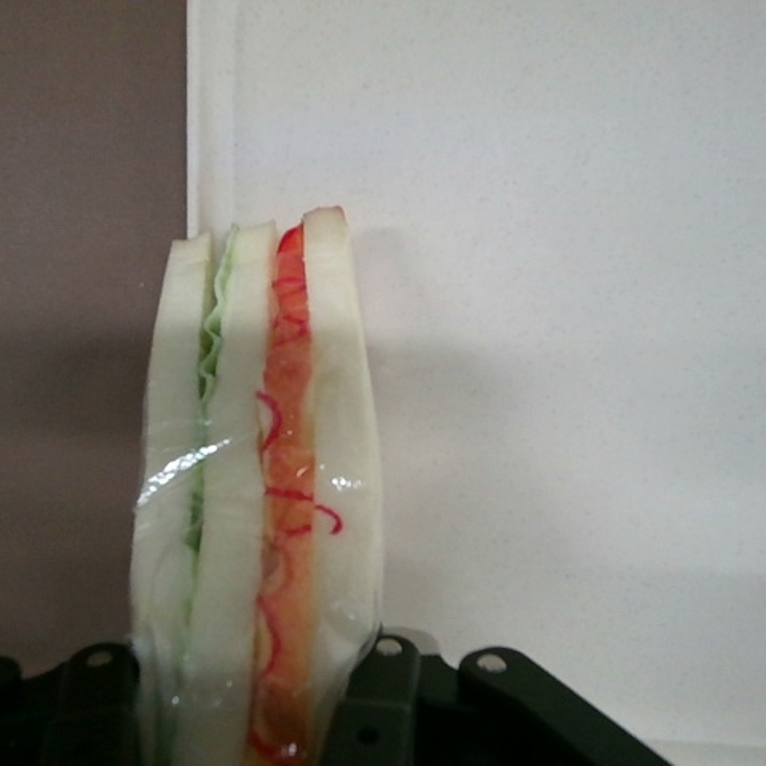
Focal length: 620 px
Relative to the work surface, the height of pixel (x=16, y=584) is 0.0 centimetres.
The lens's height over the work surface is 19.3 centimetres.
